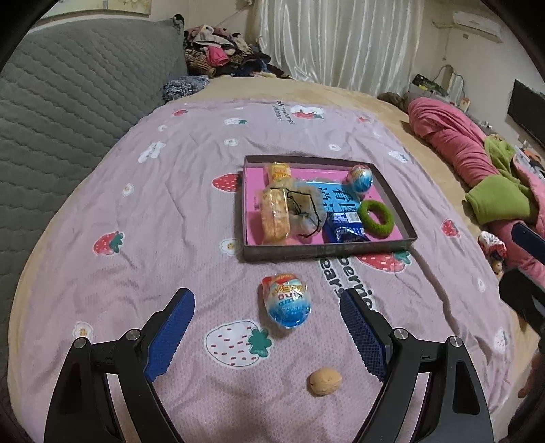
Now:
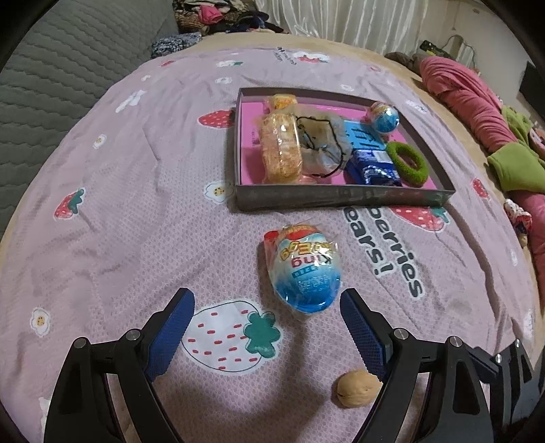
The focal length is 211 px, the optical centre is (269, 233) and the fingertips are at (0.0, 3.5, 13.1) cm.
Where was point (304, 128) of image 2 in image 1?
[293, 198]
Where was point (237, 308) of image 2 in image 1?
[244, 325]
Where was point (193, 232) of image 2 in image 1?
[214, 276]
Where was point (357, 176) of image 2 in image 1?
[331, 234]
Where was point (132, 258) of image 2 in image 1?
[169, 291]
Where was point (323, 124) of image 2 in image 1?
[306, 197]
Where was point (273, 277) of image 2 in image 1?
[267, 306]
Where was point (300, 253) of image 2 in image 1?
[283, 291]
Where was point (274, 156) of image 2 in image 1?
[270, 224]
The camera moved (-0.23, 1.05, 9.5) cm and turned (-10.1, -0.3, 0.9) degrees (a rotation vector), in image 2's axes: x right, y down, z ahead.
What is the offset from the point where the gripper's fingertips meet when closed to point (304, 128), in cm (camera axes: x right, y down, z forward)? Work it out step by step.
Match in image 1: (293, 198)
Lens distortion: too large to triangulate
Estimated depth ≈ 22.3 cm
Right of the camera ≈ 4.1 cm
Down from the camera ≈ -12.3 cm
From the fingertips = (right, down, depth) - fingertips = (4.1, -12.3, 22.3) - (0.0, 3.5, 13.1) = (4.1, -15.8, 9.2) cm
Between the fingers? no
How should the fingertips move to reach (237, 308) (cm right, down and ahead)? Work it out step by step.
Match in image 1: (244, 325)
Lens distortion: too large to triangulate
Estimated depth ≈ 15.5 cm
Right of the camera ≈ -2.5 cm
Down from the camera ≈ 5.8 cm
From the fingertips = (right, down, depth) - fingertips = (-2.5, 5.8, 15.5) - (0.0, 3.5, 13.1) = (-2.5, 2.3, 2.4) cm
Between the fingers? no
